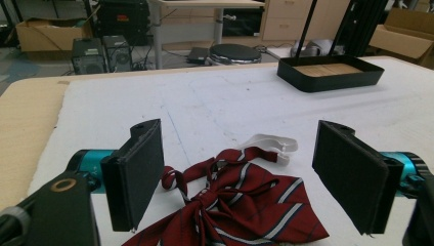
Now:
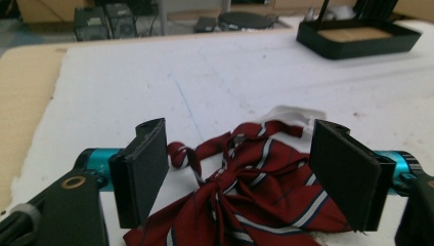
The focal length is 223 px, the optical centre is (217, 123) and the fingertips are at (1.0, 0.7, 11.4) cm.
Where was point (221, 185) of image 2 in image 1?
[204, 203]
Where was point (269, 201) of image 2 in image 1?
[245, 217]
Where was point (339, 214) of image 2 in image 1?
[304, 227]
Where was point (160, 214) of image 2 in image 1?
[150, 229]
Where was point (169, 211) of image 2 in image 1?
[158, 226]
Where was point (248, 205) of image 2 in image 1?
[227, 220]
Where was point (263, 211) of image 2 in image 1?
[240, 225]
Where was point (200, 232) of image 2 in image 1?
[184, 243]
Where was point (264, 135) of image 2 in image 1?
[243, 160]
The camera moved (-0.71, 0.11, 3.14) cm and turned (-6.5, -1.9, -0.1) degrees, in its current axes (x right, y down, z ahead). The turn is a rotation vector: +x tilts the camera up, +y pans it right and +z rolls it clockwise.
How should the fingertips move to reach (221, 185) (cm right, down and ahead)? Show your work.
Same point in image 1: (204, 203)
Lens distortion: small
Without the rotation = (204, 203) rotated by (6.5, 1.9, 0.1) degrees = (212, 175)
Shift in y = 175 - 185 = -10 px
Pixels from centre = 175 - 123 = 52 px
Depth = (focal length * move down - pixels from centre * move ahead) / shift = (223 * 0.11 - 52 * 3.14) / (-10) = (24.53 - 163.28) / (-10) = -138.75 / (-10) = 13.9 cm
Right of the camera = (x - centre x) * depth / focal length = (221 - 217) * 13.9 / 223 = 0.2 cm
Down from the camera = (y - centre y) * depth / focal length = (185 - 123) * 13.9 / 223 = 3.9 cm
From the fingertips = (right, down, depth) - fingertips = (0.2, 3.9, 13.9) - (1.0, 0.7, 11.4) = (-0.8, 3.2, 2.5) cm
Between the fingers? no
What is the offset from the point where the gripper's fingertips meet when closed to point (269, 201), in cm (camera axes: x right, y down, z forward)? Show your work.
Same point in image 1: (245, 217)
Lens distortion: small
Without the rotation = (245, 217) rotated by (6.5, 1.9, 0.1) degrees = (251, 189)
Shift in x = 251 - 269 = -18 px
Pixels from centre = 251 - 217 = 34 px
Depth = (focal length * move right - pixels from centre * move ahead) / shift = (223 * (-0.71) - 34 * 3.14) / (-18) = (-158.33 - 106.76) / (-18) = -265.09 / (-18) = 14.7 cm
Right of the camera = (x - centre x) * depth / focal length = (269 - 217) * 14.7 / 223 = 3.4 cm
Down from the camera = (y - centre y) * depth / focal length = (201 - 123) * 14.7 / 223 = 5.1 cm
From the fingertips = (right, down, depth) - fingertips = (3.4, 5.1, 14.7) - (1.0, 0.7, 11.4) = (2.4, 4.4, 3.3) cm
Between the fingers? no
